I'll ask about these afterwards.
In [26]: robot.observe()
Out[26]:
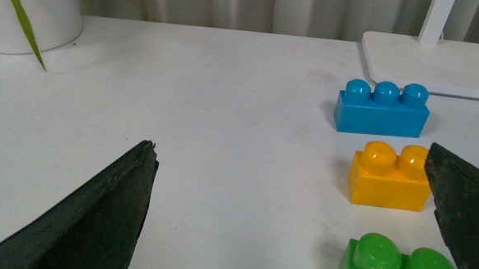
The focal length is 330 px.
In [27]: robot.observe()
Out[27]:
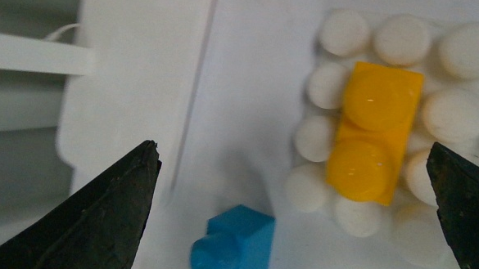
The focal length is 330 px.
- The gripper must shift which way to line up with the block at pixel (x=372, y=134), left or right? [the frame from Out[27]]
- Right
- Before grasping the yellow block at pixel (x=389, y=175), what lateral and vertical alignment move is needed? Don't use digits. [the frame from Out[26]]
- Right: one hundred one millimetres, then down: one hundred twenty-nine millimetres
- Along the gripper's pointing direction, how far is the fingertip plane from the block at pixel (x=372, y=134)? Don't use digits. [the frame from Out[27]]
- Forty-eight millimetres
